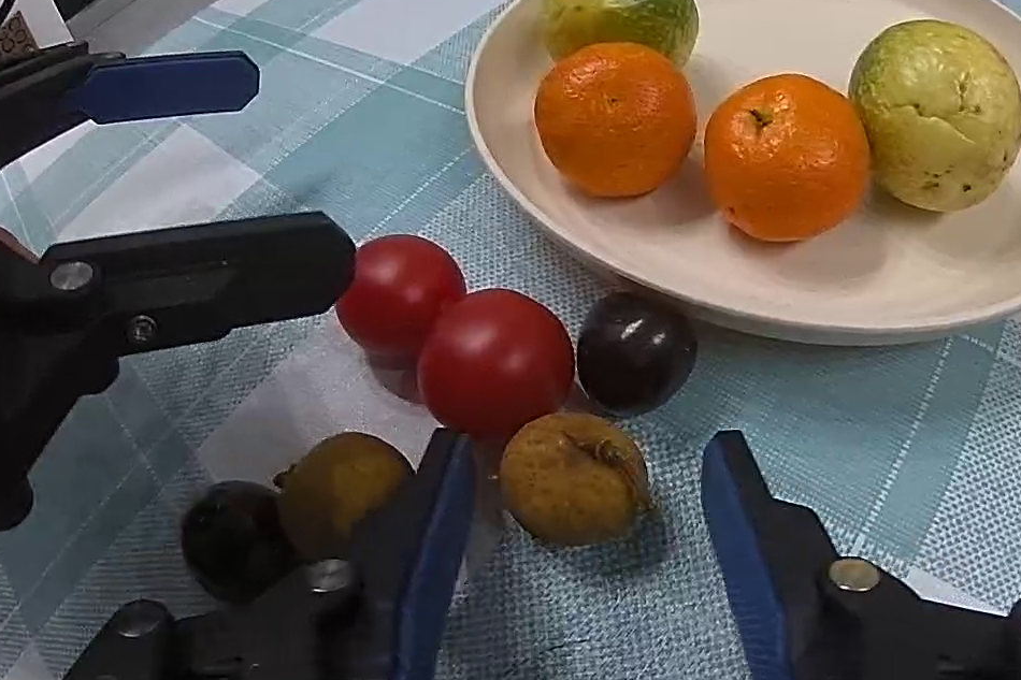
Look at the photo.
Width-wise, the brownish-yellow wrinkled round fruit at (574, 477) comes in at 2.6 cm.
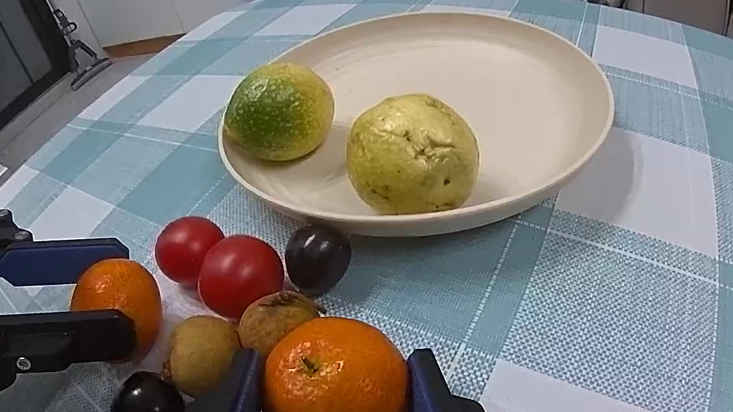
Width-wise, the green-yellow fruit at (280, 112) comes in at 5.1 cm.
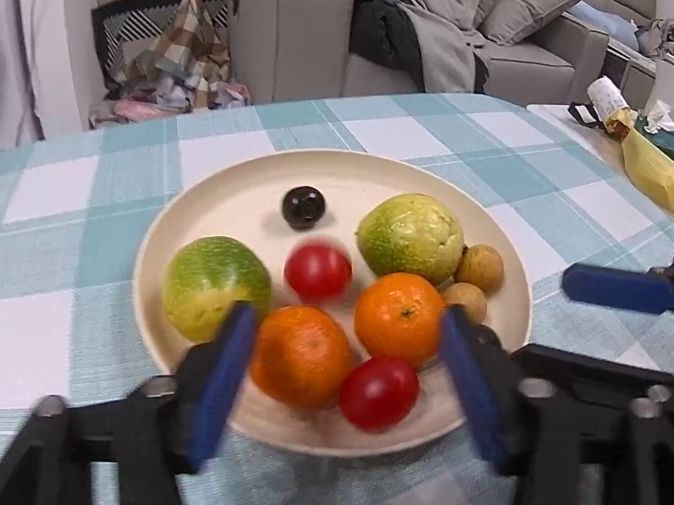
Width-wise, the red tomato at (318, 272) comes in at 3.0 cm.
